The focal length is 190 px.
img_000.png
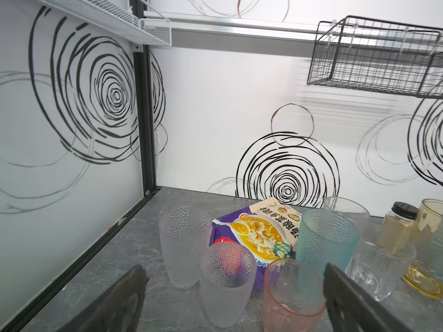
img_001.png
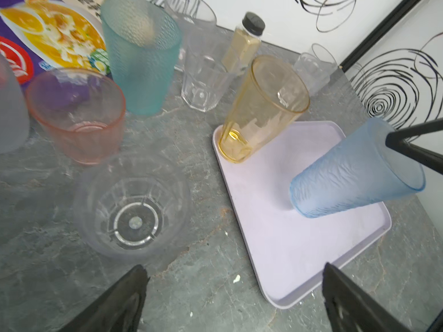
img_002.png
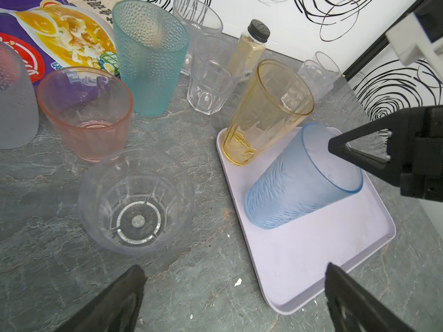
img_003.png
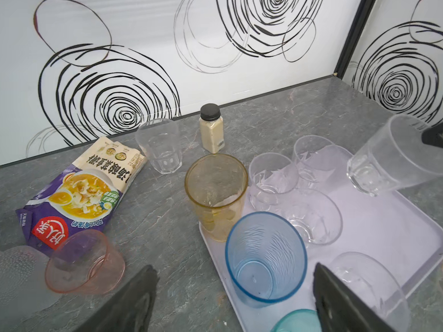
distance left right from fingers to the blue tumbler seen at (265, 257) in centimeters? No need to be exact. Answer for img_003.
Right by 5 cm
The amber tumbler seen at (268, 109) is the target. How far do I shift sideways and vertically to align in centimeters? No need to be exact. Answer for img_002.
Right by 4 cm and up by 4 cm
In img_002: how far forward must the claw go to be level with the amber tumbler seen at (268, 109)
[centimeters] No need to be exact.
15 cm
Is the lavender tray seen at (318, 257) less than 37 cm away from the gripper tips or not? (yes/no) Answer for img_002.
Yes
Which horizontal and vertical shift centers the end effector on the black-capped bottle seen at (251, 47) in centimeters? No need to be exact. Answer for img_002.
Right by 3 cm and up by 11 cm
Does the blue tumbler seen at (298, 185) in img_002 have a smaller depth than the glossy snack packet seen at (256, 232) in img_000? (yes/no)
Yes
